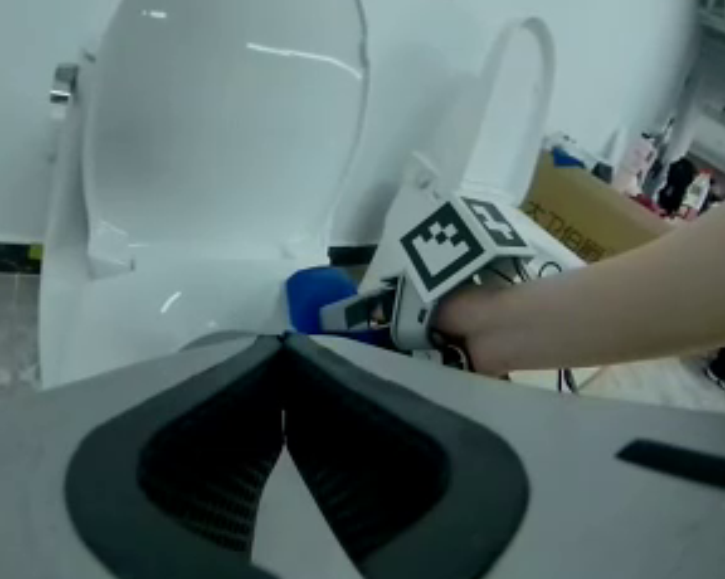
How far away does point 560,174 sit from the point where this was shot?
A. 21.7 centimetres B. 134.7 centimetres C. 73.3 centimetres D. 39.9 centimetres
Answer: B
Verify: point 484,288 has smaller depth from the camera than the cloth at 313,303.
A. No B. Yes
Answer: B
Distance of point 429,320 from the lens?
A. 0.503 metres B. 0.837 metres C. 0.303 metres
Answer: C
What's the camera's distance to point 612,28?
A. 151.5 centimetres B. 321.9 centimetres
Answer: A
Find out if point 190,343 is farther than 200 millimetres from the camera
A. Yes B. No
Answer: A
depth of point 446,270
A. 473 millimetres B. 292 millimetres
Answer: B
